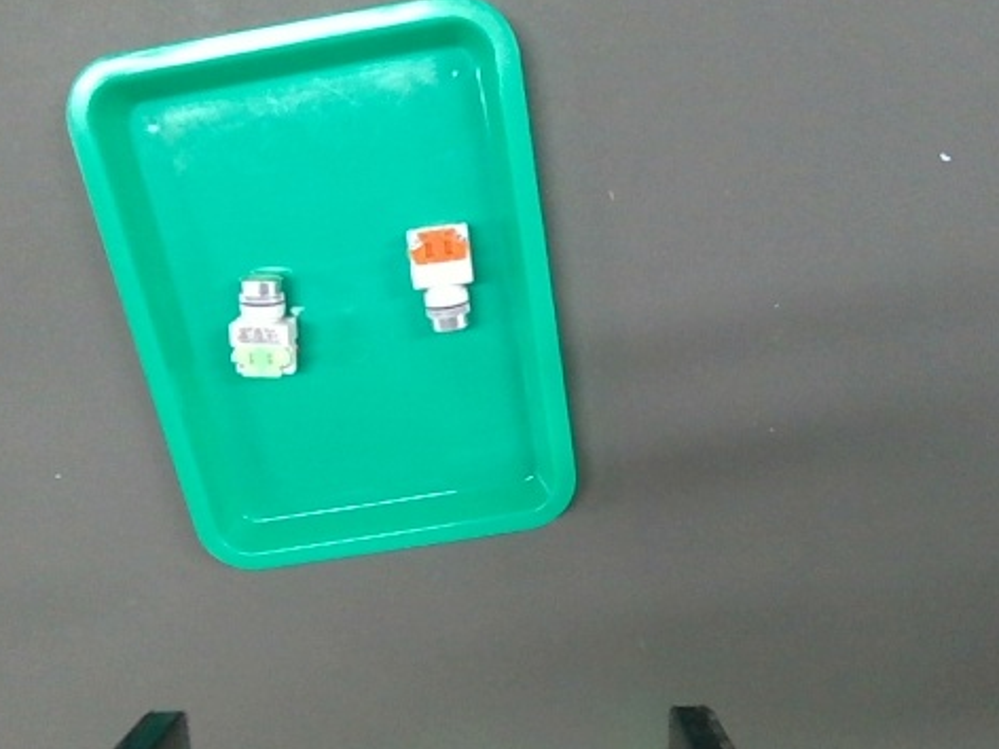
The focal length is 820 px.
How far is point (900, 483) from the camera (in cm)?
58.4
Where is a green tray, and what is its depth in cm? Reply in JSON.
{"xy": [288, 147], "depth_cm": 50.2}
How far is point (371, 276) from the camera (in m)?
0.53
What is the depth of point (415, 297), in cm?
53.5
